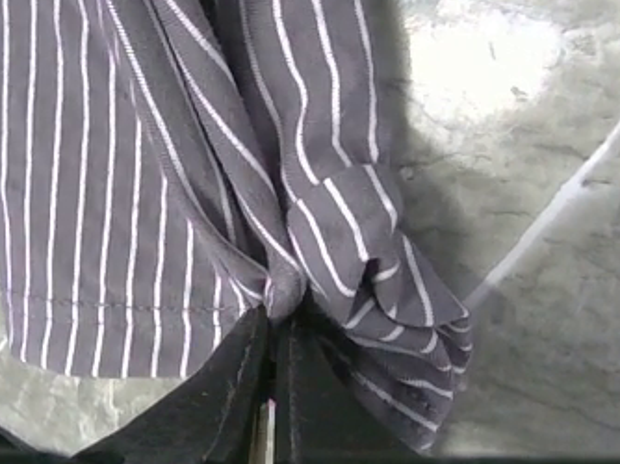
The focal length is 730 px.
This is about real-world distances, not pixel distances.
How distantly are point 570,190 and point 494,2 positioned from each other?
3.2 centimetres

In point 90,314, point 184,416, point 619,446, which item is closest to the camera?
point 184,416

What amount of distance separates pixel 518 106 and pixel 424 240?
31 mm

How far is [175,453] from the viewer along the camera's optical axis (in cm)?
7.8

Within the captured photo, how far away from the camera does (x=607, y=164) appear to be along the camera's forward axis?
4.45 inches

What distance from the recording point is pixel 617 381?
12.7cm

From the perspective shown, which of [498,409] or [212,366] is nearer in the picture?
[212,366]

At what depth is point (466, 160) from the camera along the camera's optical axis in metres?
0.12

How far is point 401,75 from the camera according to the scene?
0.12 m

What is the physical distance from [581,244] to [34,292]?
14.1cm

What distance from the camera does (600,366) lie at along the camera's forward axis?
127 mm

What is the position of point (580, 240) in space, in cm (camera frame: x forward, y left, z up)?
(12.0, -4.4, -0.1)

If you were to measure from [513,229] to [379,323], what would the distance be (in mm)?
30

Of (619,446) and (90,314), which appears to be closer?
(619,446)

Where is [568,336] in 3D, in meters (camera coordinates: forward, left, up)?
(0.128, -0.045, -0.018)

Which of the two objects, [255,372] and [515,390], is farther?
[515,390]

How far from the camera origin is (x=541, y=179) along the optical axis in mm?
120

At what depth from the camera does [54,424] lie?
23.8 cm

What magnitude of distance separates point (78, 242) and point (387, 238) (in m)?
0.09

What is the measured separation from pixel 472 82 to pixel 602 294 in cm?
4.1

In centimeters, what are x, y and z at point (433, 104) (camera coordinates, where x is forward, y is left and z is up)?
(12.4, -2.1, 2.2)

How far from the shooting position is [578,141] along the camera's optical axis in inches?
4.49

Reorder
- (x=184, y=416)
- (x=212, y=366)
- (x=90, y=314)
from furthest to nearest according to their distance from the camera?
(x=90, y=314), (x=212, y=366), (x=184, y=416)
